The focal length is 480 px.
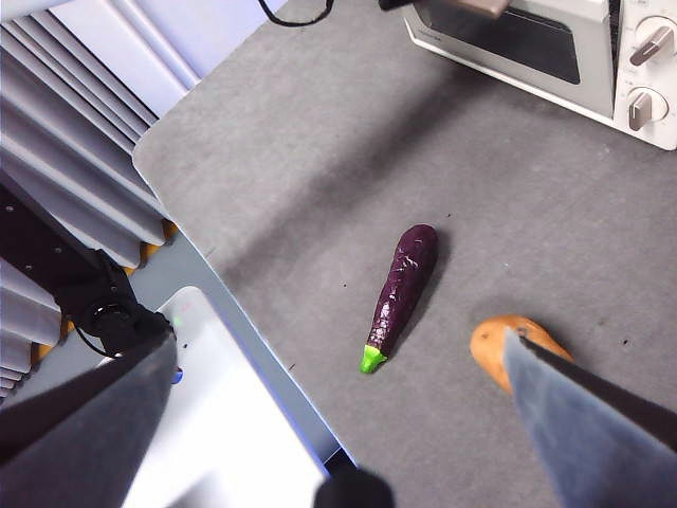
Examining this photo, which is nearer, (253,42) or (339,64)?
(339,64)

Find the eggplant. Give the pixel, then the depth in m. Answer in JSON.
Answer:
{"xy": [404, 279], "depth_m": 0.489}

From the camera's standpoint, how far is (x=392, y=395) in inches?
18.72

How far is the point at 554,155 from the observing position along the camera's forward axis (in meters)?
0.523

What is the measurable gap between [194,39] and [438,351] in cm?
131.7

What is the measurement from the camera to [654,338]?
41.2cm

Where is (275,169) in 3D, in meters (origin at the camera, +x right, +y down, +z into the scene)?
(-0.102, -0.117, 0.679)

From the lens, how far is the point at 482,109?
588mm

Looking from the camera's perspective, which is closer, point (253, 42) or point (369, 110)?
point (369, 110)

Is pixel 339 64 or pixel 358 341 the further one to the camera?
pixel 339 64

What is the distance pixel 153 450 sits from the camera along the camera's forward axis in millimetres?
545

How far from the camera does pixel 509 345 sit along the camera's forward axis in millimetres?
133

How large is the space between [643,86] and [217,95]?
0.631m

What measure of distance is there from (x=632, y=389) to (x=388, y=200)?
0.316m

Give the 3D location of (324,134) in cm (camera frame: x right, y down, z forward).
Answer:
(-3.2, -16.5, 67.3)

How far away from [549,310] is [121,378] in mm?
429

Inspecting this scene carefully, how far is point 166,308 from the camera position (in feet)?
2.093

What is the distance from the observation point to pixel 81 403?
8.8 centimetres
